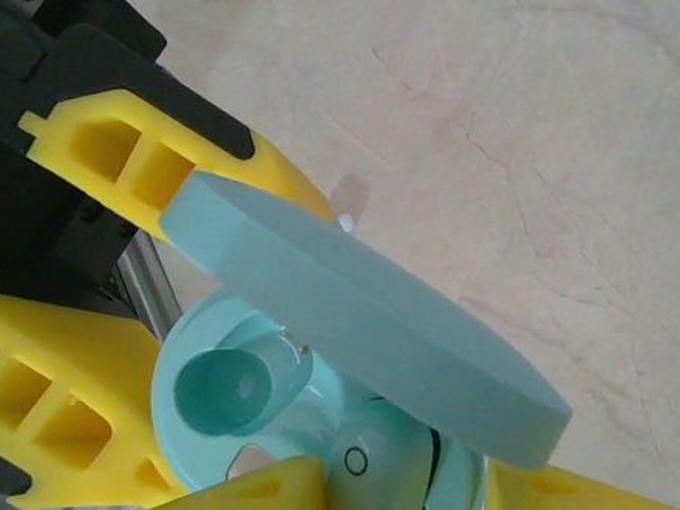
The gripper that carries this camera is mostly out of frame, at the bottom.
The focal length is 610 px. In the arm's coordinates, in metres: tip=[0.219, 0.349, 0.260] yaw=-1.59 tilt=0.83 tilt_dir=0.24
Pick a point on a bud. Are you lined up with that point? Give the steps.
Bud: pixel (379, 481)
Where the gripper would land if lowered vertically: (404, 487)
Error right in the image ≈ -0.001 m
Error up in the image ≈ 0.001 m
Image right, in the arm's axes = (cos(yaw), sin(yaw)) = (cos(-1.59), sin(-1.59)) = (-0.019, -1.000)
Image up, in the arm's axes = (-sin(yaw), cos(yaw)) = (1.000, -0.019)
Move = error right · image right + error up · image up = -0.001 · (-0.019, -1.000) + 0.001 · (1.000, -0.019) = (0.001, 0.001) m
Goal = tip + move = (0.219, 0.349) + (0.001, 0.001) = (0.220, 0.350) m
Distance to move = √(0.001² + 0.001²) = 0.001 m
Lined up (within 0.02 m)? 0.001 < 0.02, so yes
